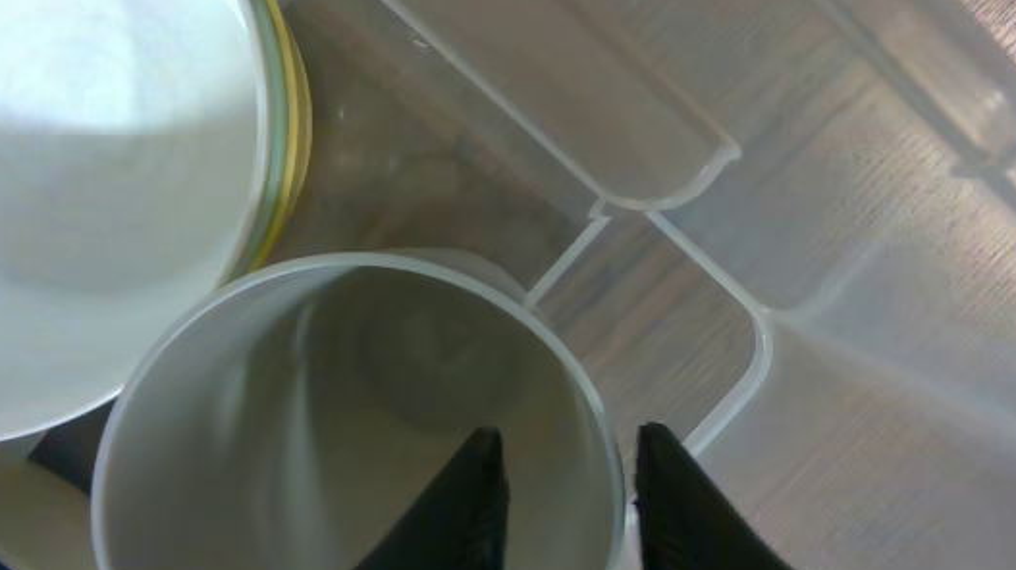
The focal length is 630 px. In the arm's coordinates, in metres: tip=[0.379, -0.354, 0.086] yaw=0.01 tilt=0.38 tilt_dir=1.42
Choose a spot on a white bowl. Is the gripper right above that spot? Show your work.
White bowl: at (114, 135)
Going straight down, the gripper lands at: (553, 324)
Gap right in the picture ≈ -0.105 m
Gap up in the picture ≈ 0.051 m
Picture right, in the arm's axes = (cos(yaw), sin(yaw)) = (cos(0.01), sin(0.01)) = (1.000, 0.010)
Picture up, in the arm's axes = (-sin(yaw), cos(yaw)) = (-0.010, 1.000)
Move = gap right × picture right + gap up × picture up = -0.105 × (1.000, 0.010) + 0.051 × (-0.010, 1.000) = (-0.106, 0.050) m
Goal = tip + move = (0.379, -0.354) + (-0.106, 0.050) = (0.273, -0.304) m
Length of the move = √((-0.106)² + 0.050²) = 0.117 m
Lined up (within 0.02 m)? 0.117 ≥ 0.02, so no
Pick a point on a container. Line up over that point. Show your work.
Container: at (826, 266)
Going straight down, the gripper lands at: (553, 324)
Gap right in the picture ≈ 0.083 m
Gap up in the picture ≈ 0.017 m
Picture right, in the arm's axes = (cos(yaw), sin(yaw)) = (cos(0.01), sin(0.01)) = (1.000, 0.010)
Picture up, in the arm's axes = (-sin(yaw), cos(yaw)) = (-0.010, 1.000)
Move = gap right × picture right + gap up × picture up = 0.083 × (1.000, 0.010) + 0.017 × (-0.010, 1.000) = (0.083, 0.018) m
Goal = tip + move = (0.379, -0.354) + (0.083, 0.018) = (0.462, -0.336) m
Length of the move = √(0.083² + 0.018²) = 0.085 m
Lined up before moving (within 0.02 m)? 0.085 ≥ 0.02, so no
